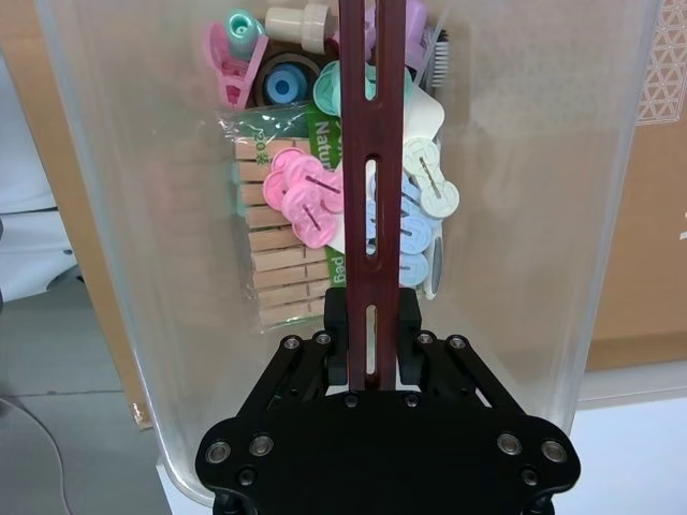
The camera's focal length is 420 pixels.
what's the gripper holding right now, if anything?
nothing that I can see
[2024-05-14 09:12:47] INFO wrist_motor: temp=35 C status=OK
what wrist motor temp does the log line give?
35 C
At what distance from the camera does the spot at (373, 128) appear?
I'd estimate 14.0 centimetres.
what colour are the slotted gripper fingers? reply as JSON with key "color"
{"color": "dark red"}
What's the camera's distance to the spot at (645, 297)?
Roughly 36.6 centimetres from the viewpoint.
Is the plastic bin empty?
No, there are several items in it.
